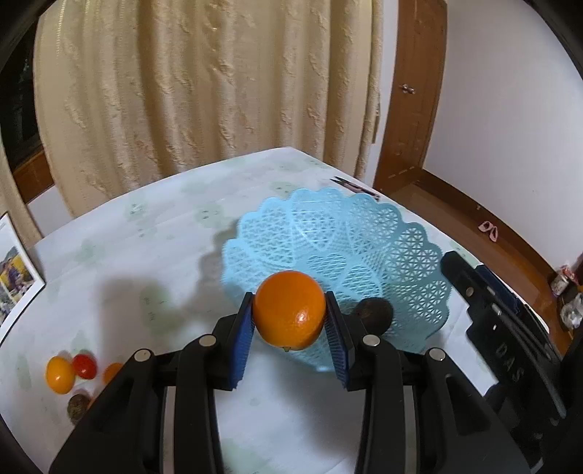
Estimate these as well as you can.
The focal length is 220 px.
the table at (145, 263) to the surface at (336, 257) dist	23.8 centimeters
the table at (145, 263) z-depth	24.3 centimeters
the surface at (312, 113) distance from lens	71.4 centimeters
depth at the surface at (320, 257)	25.9 centimeters
the surface at (336, 257) range from camera	25.8 centimeters
